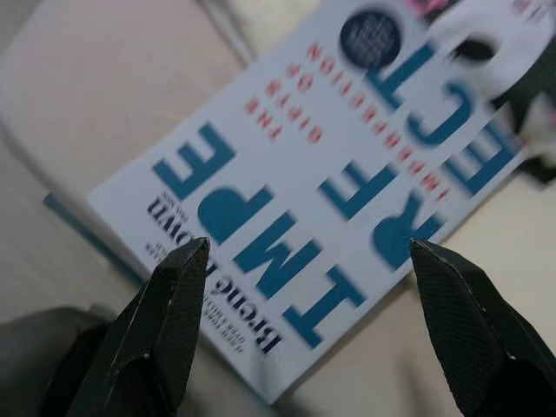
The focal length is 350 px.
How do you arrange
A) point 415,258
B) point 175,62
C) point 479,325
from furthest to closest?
point 175,62, point 415,258, point 479,325

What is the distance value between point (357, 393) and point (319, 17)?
201 millimetres

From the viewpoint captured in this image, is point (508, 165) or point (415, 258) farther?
point (508, 165)

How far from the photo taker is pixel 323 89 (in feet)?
0.652

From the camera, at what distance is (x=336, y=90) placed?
0.199 m

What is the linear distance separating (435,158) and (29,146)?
0.301 metres

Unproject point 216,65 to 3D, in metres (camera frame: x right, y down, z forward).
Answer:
(-0.048, -0.110, 0.275)

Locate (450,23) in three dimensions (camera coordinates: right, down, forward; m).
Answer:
(0.100, -0.110, 0.210)

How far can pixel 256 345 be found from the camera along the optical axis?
190 mm

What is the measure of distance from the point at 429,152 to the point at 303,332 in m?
0.120

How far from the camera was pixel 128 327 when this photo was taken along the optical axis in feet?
0.233

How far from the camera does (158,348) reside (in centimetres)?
6.8

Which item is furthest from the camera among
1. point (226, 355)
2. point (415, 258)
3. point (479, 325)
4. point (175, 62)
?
point (175, 62)

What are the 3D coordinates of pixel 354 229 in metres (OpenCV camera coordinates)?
(0.040, 0.011, 0.195)

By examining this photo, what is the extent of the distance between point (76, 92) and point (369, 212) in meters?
0.252

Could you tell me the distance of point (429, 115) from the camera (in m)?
0.200

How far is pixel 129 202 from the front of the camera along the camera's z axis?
191mm

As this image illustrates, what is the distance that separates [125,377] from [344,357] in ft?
0.492

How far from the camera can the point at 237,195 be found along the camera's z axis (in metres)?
0.194

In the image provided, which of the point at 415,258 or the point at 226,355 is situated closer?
the point at 415,258

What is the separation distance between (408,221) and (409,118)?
0.187ft

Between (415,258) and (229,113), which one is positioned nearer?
(415,258)

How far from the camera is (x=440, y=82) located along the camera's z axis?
200 millimetres
